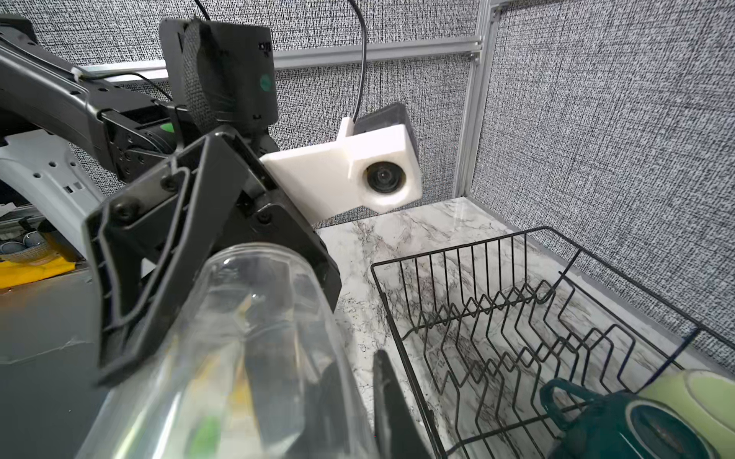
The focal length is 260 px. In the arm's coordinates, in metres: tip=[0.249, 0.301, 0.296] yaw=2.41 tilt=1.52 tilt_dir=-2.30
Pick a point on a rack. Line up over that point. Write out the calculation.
Rack: at (497, 318)
Going straight down, the gripper lands: below the image
Offset right in the image ~ 0.234 m
Offset up in the image ~ 0.249 m
Image right, in the arm's axes = (cos(yaw), sin(yaw)) = (cos(2.41), sin(2.41)) = (-0.744, 0.668)
Image up, in the arm's axes = (-sin(yaw), cos(yaw)) = (-0.668, -0.744)
Move = offset right * image right + offset up * image up = 0.234 * (-0.744, 0.668) + 0.249 * (-0.668, -0.744) = (-0.340, -0.029) m
New position = tip + move = (0.249, 0.301) + (-0.340, -0.029) = (-0.091, 0.272) m
Distance to move = sqrt((-0.340)**2 + (-0.029)**2) = 0.341 m
Lined up already (within 0.02 m)? 0.341 >= 0.02, so no
